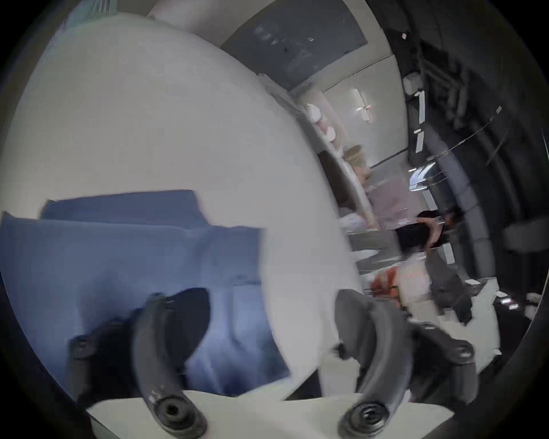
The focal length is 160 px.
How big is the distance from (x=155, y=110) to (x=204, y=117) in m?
0.092

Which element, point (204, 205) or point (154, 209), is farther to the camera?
point (204, 205)

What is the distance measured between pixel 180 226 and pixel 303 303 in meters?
0.225

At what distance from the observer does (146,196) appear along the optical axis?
120 millimetres

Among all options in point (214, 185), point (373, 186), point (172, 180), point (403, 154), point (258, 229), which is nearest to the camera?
point (172, 180)

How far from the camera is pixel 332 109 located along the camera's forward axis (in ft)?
8.472

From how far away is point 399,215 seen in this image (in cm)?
569.5

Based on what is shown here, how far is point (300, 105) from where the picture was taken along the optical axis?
2.330 m

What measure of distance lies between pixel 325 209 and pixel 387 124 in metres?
4.526

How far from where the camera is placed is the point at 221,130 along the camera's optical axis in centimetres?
25.4

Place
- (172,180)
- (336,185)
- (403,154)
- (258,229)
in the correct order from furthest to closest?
(403,154) > (336,185) > (258,229) > (172,180)

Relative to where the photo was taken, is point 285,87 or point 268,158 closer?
point 268,158

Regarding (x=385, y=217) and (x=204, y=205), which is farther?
(x=385, y=217)

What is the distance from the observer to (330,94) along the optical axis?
2379mm

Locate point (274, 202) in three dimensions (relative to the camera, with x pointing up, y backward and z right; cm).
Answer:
(3.1, -29.7, -0.1)

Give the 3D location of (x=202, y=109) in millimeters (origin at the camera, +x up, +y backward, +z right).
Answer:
(200, -234, -133)

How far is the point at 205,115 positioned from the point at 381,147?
17.697 feet

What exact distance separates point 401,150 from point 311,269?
244.12 inches

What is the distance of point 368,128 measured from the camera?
3.238m

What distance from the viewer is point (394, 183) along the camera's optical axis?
5.477m

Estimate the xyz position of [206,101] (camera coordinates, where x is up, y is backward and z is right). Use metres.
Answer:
(0.242, -0.256, -0.139)

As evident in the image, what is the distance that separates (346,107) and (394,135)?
2132mm

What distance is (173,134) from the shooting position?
16.7 centimetres
